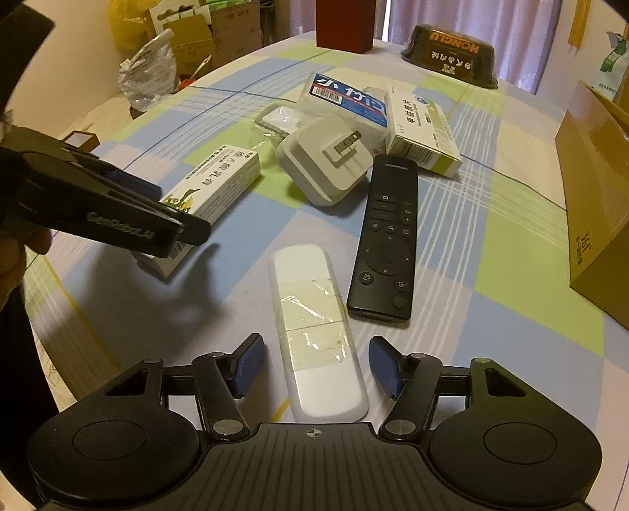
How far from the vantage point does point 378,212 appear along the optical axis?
0.203m

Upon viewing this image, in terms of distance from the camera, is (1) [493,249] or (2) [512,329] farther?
(1) [493,249]

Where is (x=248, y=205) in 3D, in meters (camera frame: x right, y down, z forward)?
(-0.052, -0.054, 0.229)

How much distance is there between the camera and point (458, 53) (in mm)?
386

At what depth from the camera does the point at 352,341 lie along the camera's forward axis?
160 millimetres

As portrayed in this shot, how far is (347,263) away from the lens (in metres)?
0.198

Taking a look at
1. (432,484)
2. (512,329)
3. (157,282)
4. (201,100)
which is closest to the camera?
(432,484)

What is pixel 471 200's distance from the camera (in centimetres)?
23.6

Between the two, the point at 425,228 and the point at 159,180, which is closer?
the point at 425,228

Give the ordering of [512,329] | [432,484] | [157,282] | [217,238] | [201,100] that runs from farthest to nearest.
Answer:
[201,100]
[217,238]
[157,282]
[512,329]
[432,484]

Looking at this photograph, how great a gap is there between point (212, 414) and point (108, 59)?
5.858 ft

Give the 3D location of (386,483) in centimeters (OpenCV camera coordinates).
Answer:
(1.2, 3.6, 4.0)

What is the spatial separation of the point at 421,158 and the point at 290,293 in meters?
0.174

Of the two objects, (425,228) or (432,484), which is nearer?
(432,484)

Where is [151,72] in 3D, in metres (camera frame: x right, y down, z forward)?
(-0.625, -0.772, 0.811)

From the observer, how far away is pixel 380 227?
0.195m

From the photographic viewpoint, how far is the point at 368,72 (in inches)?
15.97

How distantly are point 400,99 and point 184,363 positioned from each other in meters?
0.314

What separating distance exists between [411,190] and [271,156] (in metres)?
0.135

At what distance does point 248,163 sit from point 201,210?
0.059 m

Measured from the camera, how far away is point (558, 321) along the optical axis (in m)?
0.168

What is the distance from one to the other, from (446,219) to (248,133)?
0.731ft

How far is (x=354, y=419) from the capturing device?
13.4 cm
